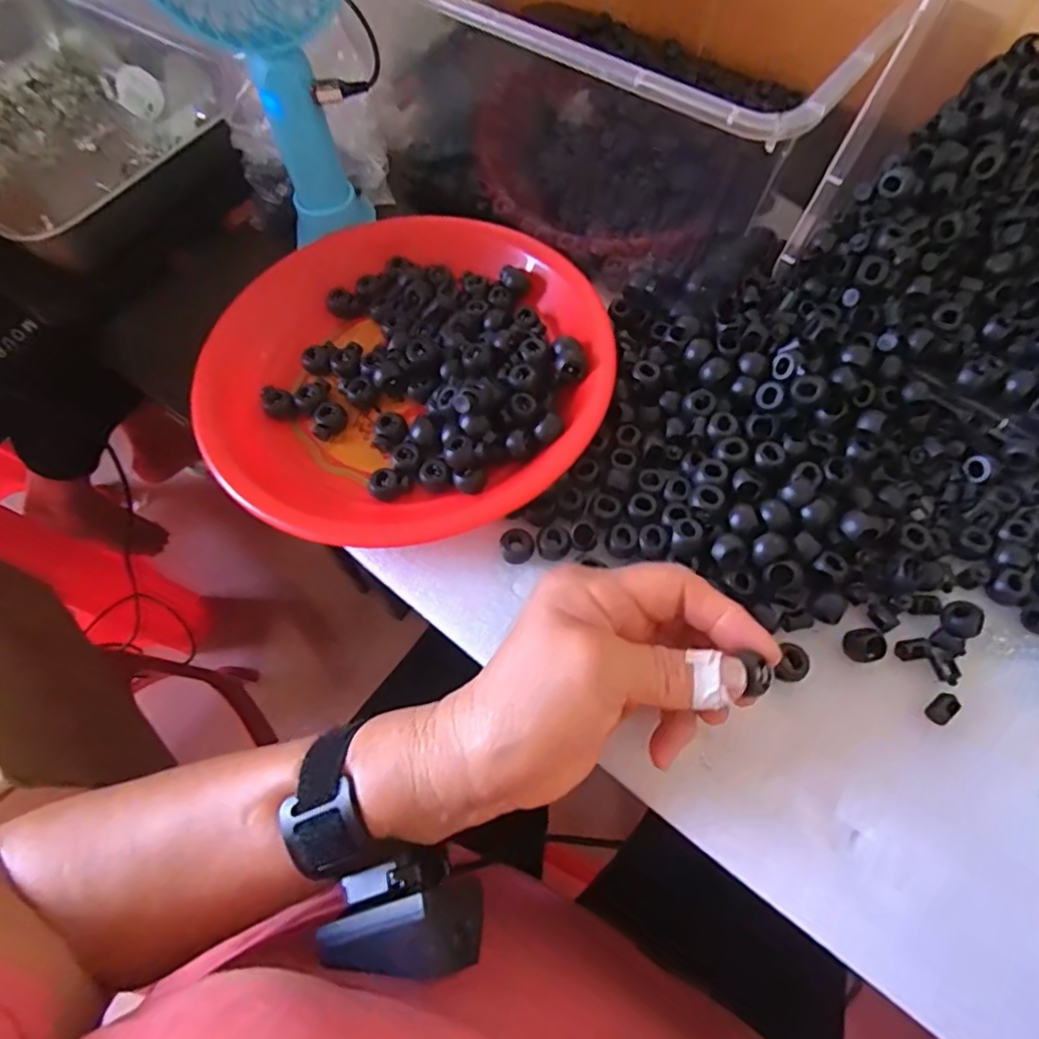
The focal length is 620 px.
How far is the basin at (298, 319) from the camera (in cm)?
35.7
